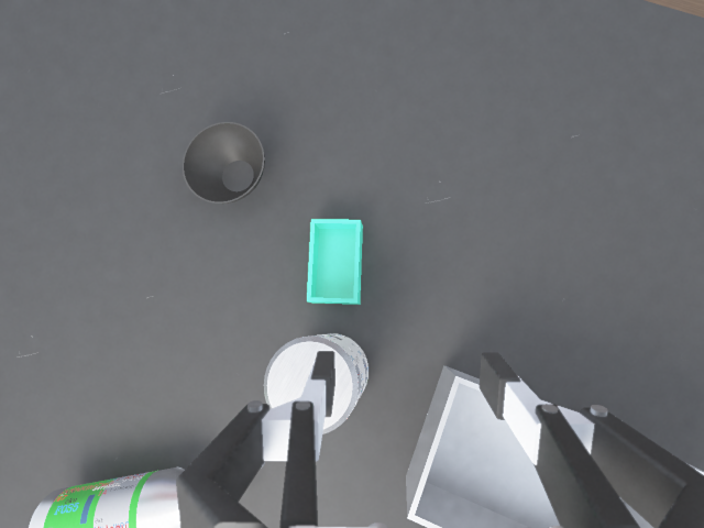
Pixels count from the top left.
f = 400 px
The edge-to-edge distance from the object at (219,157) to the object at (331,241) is 6.6 cm.
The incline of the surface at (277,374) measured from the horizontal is 0 deg.
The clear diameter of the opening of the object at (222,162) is 8.5 cm.
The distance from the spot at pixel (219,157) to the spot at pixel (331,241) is 15.9 cm.
